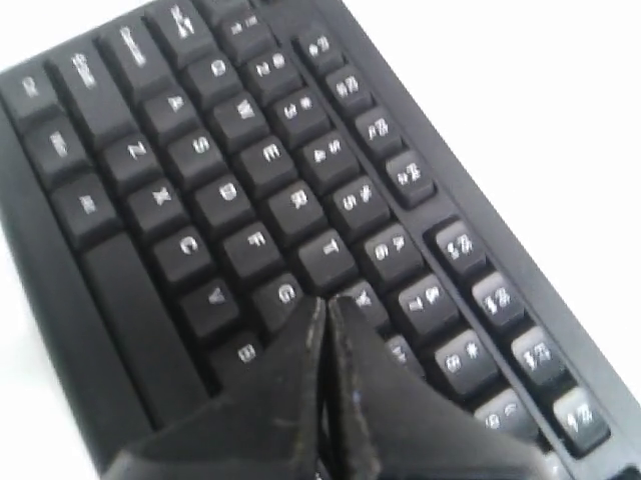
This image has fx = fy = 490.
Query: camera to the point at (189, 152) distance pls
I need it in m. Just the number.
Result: 0.163
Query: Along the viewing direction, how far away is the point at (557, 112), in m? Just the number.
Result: 0.196
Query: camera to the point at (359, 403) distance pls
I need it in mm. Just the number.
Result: 69
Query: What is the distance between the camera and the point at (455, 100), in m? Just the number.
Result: 0.197
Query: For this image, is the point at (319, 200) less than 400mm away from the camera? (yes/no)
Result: yes
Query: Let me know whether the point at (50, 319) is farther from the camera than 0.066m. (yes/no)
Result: yes
